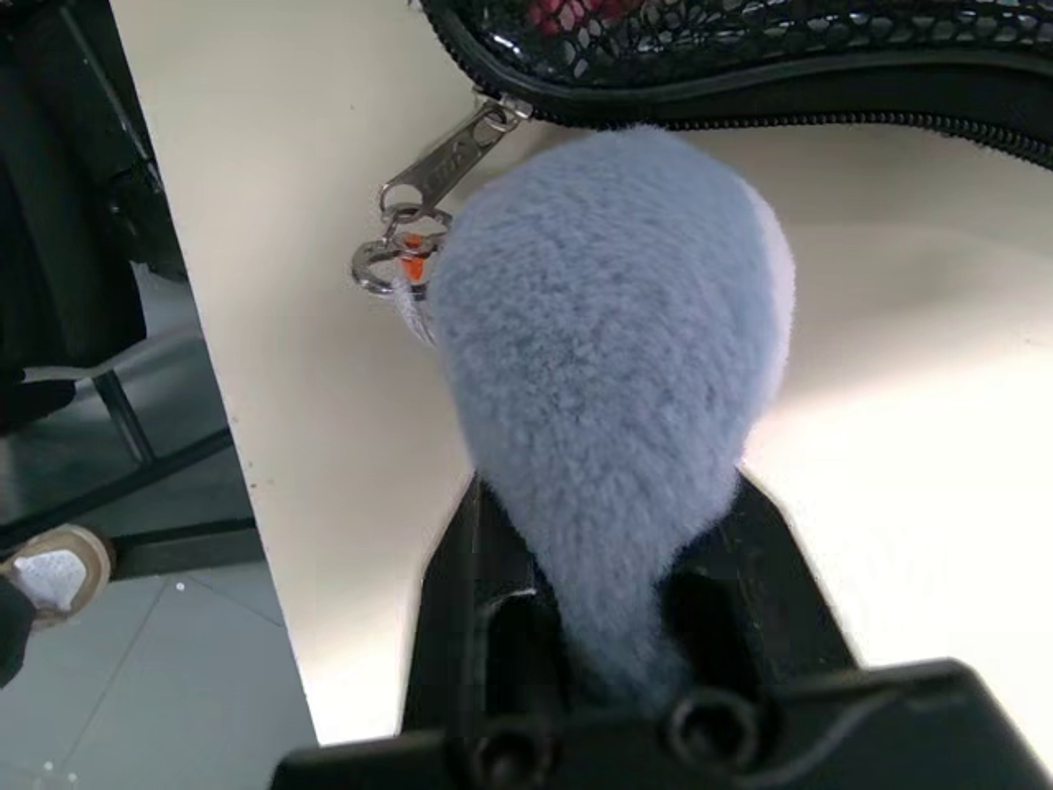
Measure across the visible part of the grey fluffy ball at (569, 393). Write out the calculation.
Real size ~ 3.2 cm
Endpoints: (440, 353), (742, 448)
Size in pixels = sqrt((742 - 440)**2 + (448 - 353)**2) = 317 px
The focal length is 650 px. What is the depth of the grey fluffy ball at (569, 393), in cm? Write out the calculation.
Distance = focal length * real size / size in pixels = 650 * 3.2 / 317 = 6.6 cm
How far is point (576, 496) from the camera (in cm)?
6.1
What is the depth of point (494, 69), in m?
0.116
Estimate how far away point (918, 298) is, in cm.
13.9
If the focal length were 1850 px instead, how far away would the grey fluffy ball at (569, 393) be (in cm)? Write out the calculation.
Distance = focal length * real size / size in pixels = 1850 * 3.2 / 317 = 18.7 cm
